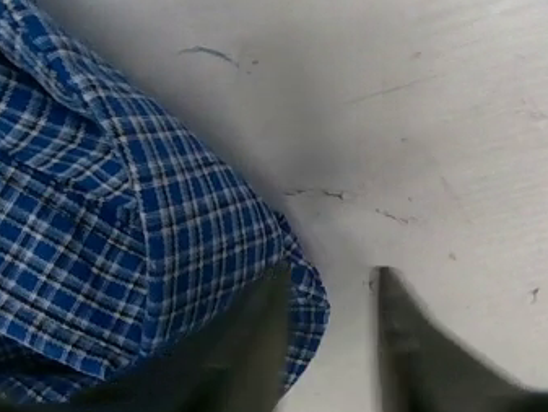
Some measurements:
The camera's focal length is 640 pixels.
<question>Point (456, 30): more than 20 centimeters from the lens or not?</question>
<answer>no</answer>
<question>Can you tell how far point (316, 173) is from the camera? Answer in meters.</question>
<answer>0.167 meters</answer>
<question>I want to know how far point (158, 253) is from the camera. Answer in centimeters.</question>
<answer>13.7 centimeters</answer>
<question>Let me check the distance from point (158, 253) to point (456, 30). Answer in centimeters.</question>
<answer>8.2 centimeters</answer>
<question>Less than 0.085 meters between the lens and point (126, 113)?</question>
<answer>no</answer>
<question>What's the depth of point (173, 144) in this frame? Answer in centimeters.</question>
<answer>14.0 centimeters</answer>
